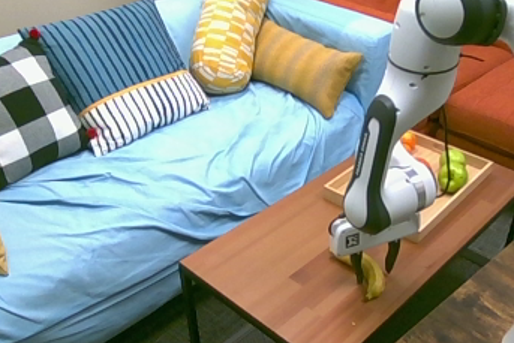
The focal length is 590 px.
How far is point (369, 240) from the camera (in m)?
1.227
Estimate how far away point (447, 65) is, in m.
0.914
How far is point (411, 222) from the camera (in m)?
1.249
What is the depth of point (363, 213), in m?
1.038
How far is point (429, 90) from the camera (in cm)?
93.2
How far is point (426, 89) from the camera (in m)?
0.930
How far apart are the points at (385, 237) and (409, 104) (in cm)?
38.2
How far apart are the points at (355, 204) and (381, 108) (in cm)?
18.5
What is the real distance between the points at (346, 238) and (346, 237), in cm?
0.4
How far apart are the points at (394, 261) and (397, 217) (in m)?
0.292
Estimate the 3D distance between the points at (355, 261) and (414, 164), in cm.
27.3
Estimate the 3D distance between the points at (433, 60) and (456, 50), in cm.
3.8
